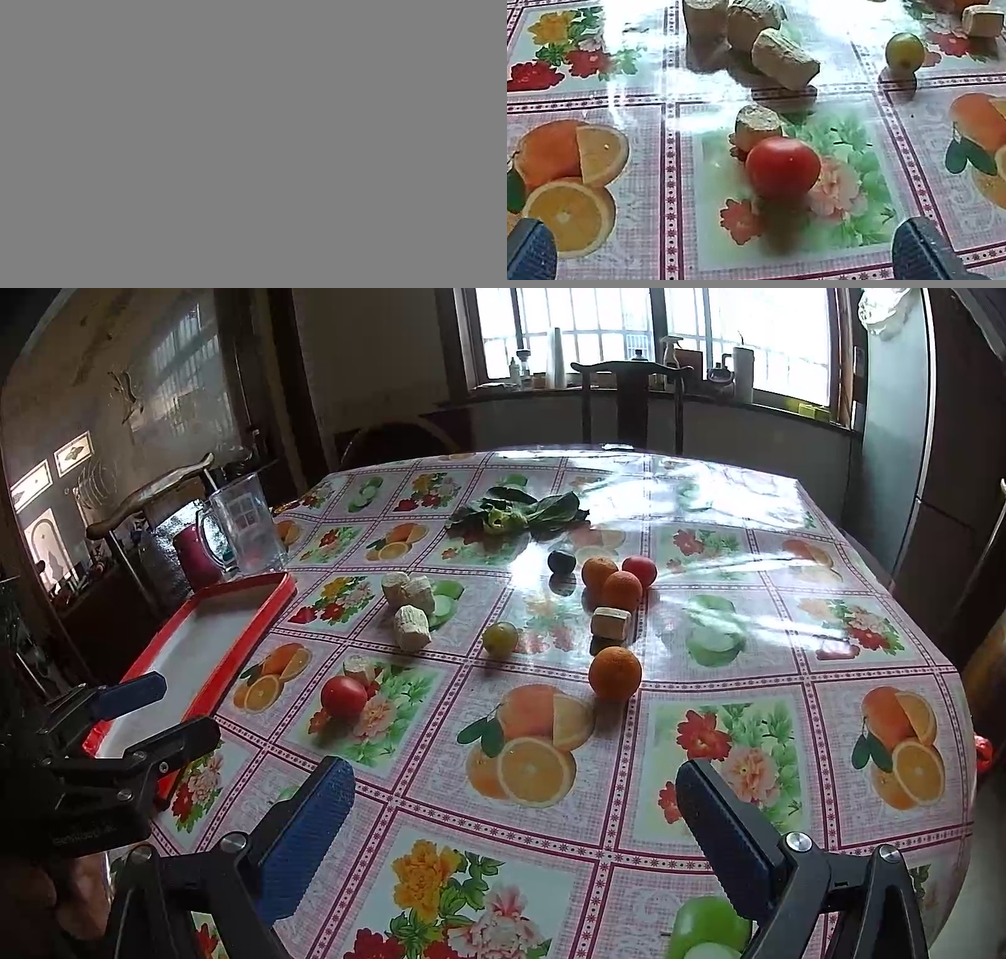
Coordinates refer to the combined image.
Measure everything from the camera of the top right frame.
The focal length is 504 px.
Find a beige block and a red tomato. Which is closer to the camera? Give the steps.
Beige block: pixel (983, 22), depth ≈ 32.6 cm
Red tomato: pixel (783, 165), depth ≈ 22.5 cm
Comparison: 22.5 < 32.6
Answer: red tomato
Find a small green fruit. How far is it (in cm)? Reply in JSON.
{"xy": [904, 51], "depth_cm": 29.5}
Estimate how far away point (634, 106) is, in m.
0.289
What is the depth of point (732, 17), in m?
0.314
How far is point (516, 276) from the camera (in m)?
0.090
